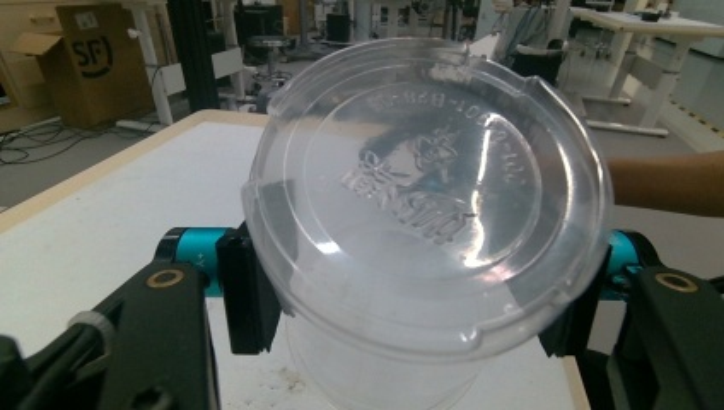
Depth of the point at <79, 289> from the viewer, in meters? 0.30 m.
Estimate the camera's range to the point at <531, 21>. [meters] 2.63 m.
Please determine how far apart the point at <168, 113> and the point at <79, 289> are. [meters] 2.11 m.
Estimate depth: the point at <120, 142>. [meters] 2.07 m.
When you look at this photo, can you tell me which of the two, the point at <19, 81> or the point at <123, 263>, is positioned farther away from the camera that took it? The point at <19, 81>.
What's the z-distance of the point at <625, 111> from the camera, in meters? 2.85 m.
